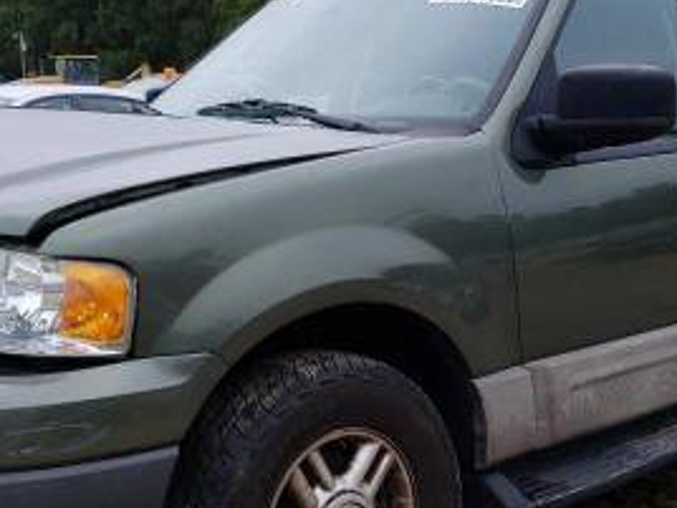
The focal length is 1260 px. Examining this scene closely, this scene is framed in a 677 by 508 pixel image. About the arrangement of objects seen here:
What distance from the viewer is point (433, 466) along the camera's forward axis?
3.05 meters

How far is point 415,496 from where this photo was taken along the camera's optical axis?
3.03m

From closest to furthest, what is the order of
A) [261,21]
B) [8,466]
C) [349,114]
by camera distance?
[8,466] < [349,114] < [261,21]

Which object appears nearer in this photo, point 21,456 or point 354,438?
point 21,456

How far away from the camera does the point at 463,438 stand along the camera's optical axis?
326cm

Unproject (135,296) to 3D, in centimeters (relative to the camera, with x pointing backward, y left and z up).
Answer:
(-259, 41, -9)

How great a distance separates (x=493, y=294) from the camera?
320 cm

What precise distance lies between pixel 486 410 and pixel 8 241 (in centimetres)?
127

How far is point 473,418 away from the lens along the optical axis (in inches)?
127

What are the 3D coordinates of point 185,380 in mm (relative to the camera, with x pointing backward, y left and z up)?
(-2614, 315, -262)

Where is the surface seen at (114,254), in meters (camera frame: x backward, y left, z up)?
(-2.58, 0.45, 0.00)

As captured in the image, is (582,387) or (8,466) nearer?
(8,466)

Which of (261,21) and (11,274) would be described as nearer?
(11,274)

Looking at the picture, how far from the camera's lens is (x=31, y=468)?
249 centimetres

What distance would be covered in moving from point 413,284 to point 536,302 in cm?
46

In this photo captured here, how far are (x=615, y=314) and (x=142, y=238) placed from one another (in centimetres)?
152

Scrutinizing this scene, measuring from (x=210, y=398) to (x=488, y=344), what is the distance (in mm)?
796

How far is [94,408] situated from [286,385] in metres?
0.46

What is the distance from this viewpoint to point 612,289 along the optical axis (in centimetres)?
352

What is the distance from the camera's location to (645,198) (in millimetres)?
3629

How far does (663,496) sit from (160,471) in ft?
7.92

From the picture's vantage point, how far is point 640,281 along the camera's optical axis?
142 inches

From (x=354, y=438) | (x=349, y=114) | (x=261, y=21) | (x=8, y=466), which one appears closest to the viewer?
(x=8, y=466)
